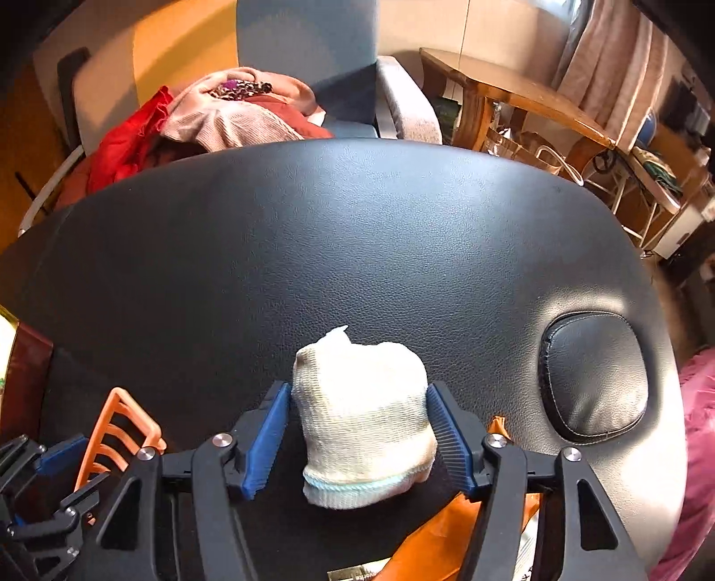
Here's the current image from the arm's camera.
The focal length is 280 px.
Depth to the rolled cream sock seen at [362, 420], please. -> ~100 mm.
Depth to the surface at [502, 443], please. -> ~70 mm.
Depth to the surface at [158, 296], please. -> ~169 mm.
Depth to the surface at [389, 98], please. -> ~364 mm.
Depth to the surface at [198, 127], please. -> ~313 mm.
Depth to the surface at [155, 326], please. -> ~159 mm.
